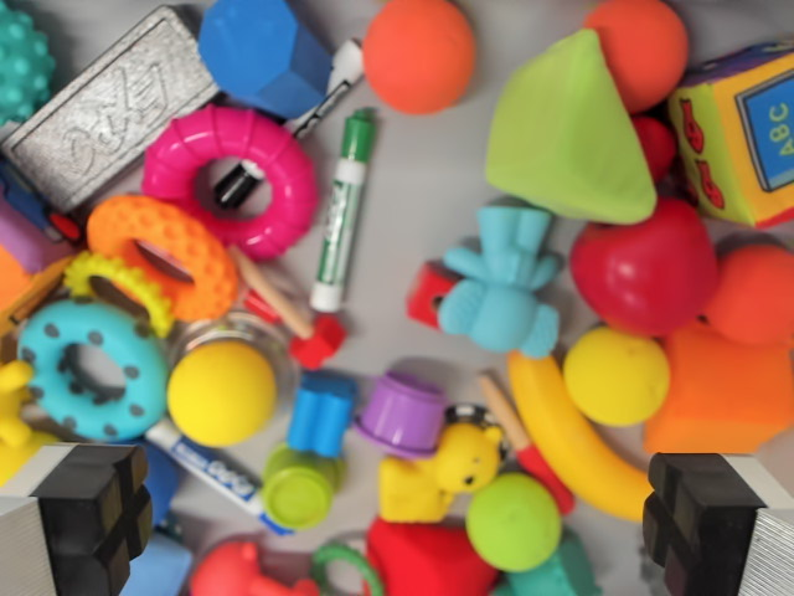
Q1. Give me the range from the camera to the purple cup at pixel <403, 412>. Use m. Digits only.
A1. 0.386

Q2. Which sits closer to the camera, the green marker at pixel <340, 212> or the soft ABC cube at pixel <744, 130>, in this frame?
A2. soft ABC cube

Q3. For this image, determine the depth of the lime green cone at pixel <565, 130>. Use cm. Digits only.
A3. 30.3

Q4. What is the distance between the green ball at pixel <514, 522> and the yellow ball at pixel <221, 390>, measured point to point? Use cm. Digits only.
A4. 19.9

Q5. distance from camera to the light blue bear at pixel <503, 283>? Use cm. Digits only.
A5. 36.9

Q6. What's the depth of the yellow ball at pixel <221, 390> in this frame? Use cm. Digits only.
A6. 36.3

